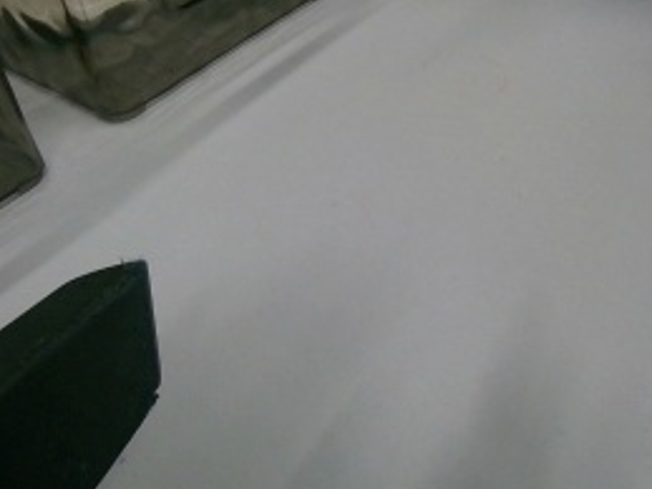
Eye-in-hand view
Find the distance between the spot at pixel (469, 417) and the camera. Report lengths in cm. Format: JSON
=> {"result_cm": 14.0}
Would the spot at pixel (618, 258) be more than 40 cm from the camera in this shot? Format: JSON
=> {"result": false}
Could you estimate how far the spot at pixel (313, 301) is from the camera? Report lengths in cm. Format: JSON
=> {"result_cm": 16.5}
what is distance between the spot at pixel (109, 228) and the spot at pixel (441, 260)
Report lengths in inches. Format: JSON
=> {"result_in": 4.3}
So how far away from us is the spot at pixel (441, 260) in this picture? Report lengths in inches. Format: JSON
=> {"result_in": 6.9}
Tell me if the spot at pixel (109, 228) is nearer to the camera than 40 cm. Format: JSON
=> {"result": true}
